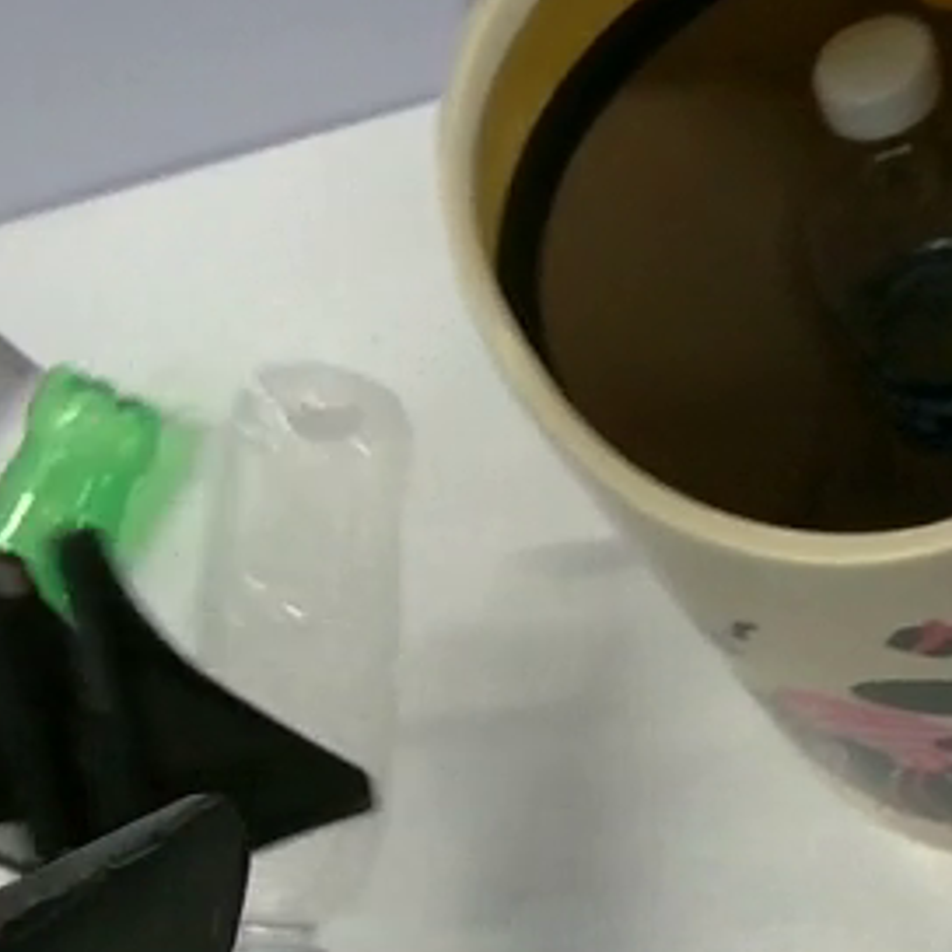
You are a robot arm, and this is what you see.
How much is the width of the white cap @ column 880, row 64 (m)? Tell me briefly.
Around 0.032 metres across.

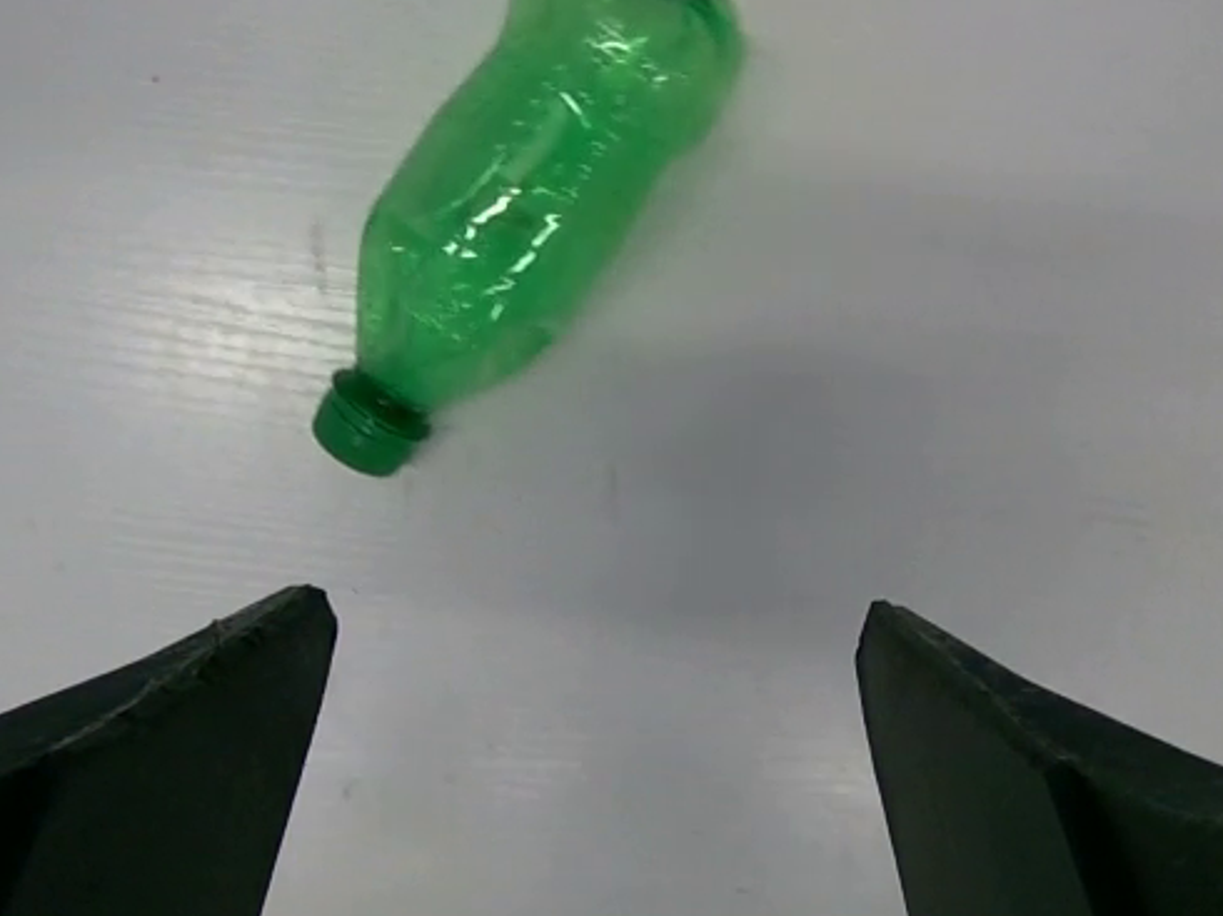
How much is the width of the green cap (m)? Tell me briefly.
Around 0.028 metres across.

